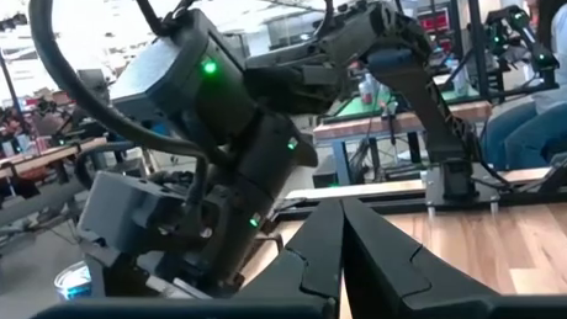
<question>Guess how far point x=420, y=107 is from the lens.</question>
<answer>59.5 centimetres</answer>
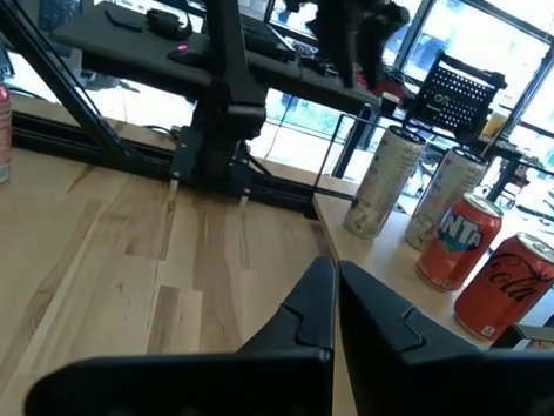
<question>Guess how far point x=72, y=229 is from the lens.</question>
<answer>44.0 centimetres</answer>
